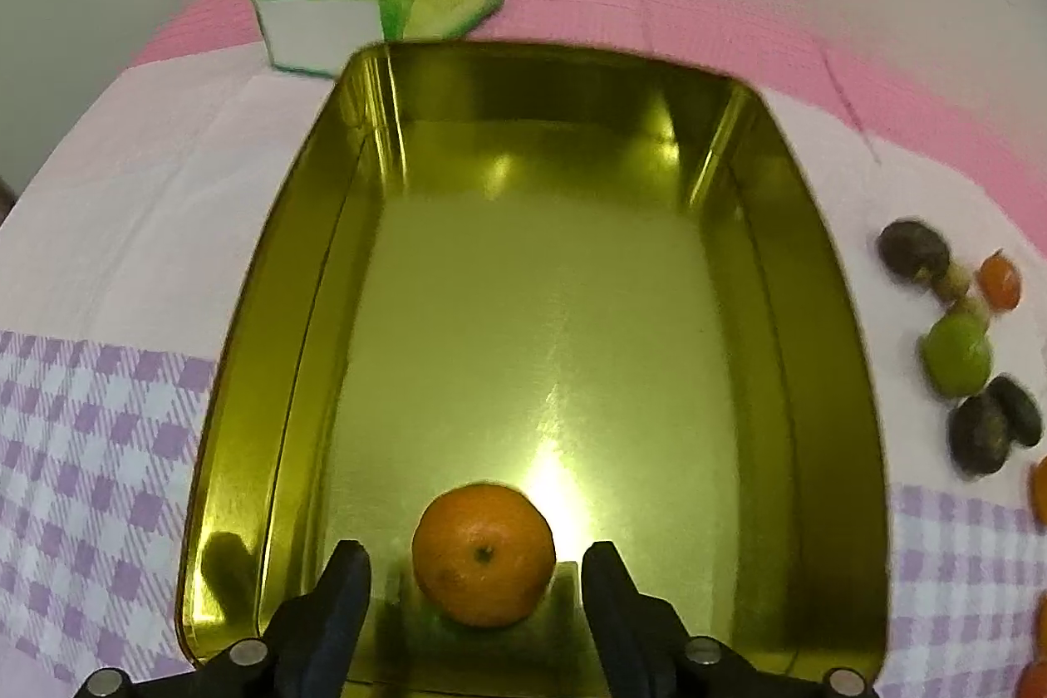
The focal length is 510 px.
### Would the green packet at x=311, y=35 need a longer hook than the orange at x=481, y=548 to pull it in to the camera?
Yes.

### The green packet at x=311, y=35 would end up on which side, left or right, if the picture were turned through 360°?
Left.

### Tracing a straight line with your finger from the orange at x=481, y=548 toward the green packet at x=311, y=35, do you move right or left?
Left.

